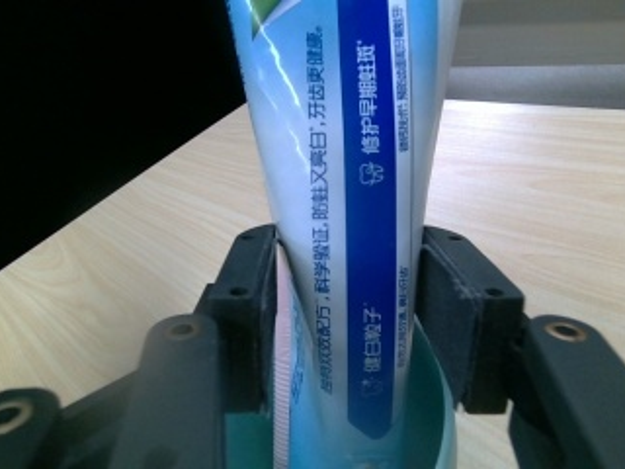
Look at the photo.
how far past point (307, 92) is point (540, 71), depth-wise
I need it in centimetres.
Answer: 117.7 centimetres
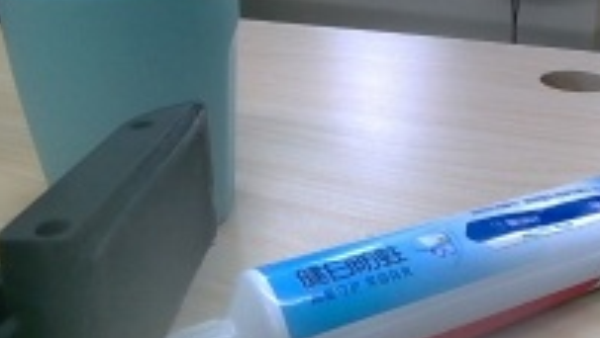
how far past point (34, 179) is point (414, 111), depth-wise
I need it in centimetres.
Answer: 5.3 centimetres
